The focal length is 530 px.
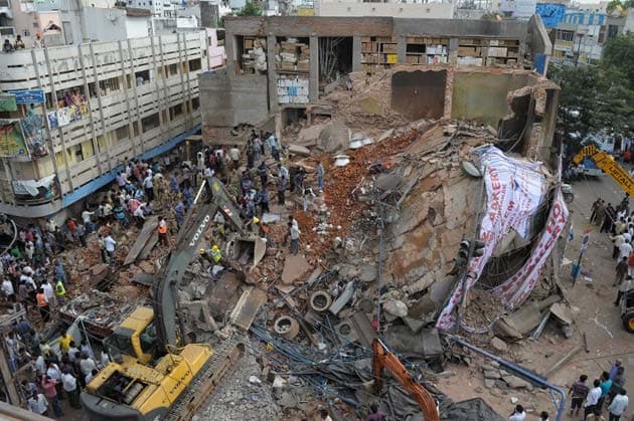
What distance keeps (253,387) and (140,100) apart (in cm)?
1969

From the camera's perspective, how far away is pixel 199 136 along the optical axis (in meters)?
30.3

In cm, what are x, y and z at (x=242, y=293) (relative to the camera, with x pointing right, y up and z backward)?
(-201, -224, -1430)

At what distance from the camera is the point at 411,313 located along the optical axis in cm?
1338

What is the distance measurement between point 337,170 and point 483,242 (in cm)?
779

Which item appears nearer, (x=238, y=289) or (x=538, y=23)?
(x=238, y=289)

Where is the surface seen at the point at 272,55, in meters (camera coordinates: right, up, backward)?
(-2.09, 7.23, -24.86)

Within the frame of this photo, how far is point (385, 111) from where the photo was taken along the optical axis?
75.7 feet

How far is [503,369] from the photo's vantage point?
1216cm

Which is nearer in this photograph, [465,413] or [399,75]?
[465,413]

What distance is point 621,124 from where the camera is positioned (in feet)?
80.9

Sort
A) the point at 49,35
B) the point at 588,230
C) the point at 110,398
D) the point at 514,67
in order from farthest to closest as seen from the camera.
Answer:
the point at 49,35
the point at 514,67
the point at 588,230
the point at 110,398

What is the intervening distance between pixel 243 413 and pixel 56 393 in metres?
4.42

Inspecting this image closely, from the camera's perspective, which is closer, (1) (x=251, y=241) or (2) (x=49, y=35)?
(1) (x=251, y=241)

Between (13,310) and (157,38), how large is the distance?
18203 mm

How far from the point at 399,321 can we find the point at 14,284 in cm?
1127

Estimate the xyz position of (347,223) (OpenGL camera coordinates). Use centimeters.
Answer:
(96, -41, -1659)

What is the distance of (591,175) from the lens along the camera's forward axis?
84.3 feet

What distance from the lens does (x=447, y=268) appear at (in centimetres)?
1373

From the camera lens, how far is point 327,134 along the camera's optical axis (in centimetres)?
2234

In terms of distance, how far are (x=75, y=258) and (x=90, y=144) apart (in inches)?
319

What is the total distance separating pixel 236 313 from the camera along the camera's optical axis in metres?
13.6

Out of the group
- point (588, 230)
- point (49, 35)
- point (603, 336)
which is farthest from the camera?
point (49, 35)
